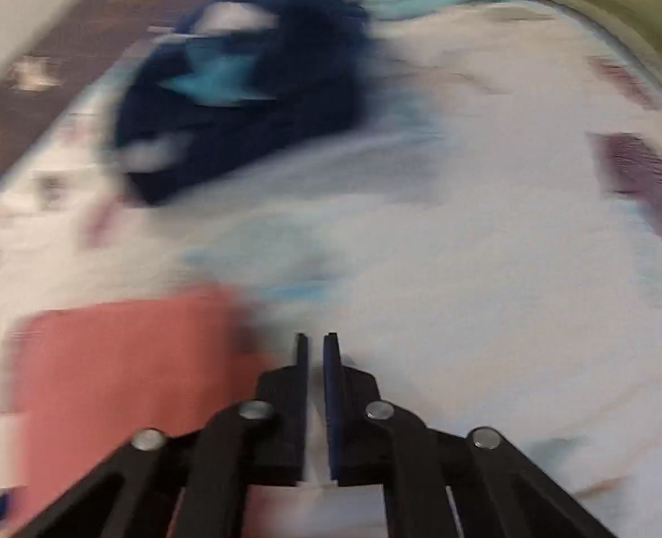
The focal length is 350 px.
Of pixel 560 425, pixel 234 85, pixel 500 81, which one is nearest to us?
pixel 560 425

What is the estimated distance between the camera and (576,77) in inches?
8.76

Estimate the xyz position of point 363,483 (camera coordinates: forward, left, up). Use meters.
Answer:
(0.069, -0.008, -0.050)

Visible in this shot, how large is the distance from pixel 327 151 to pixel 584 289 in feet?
0.547

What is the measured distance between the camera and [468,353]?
12.2 cm

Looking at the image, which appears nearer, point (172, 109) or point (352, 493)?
point (352, 493)

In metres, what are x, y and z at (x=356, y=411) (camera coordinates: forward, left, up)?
(0.082, -0.007, -0.036)

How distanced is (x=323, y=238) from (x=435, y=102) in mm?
138

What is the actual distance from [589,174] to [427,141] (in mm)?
108

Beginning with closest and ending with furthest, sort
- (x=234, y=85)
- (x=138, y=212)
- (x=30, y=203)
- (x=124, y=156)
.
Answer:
(x=234, y=85) → (x=124, y=156) → (x=138, y=212) → (x=30, y=203)

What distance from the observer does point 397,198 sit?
0.175 m

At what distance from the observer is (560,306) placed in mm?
121

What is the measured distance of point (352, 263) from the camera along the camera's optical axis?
0.159 metres

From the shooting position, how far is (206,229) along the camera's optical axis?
20.9 centimetres

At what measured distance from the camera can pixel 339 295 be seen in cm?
15.2

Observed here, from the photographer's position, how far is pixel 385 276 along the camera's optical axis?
151 mm

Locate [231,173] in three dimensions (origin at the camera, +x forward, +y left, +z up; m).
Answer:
(0.222, 0.067, 0.065)

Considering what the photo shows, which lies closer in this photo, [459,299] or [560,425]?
[560,425]

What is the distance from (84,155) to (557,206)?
78.8cm

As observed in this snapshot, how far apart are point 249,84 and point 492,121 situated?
157mm

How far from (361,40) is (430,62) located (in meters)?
0.144

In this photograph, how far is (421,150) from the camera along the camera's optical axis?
0.630 feet
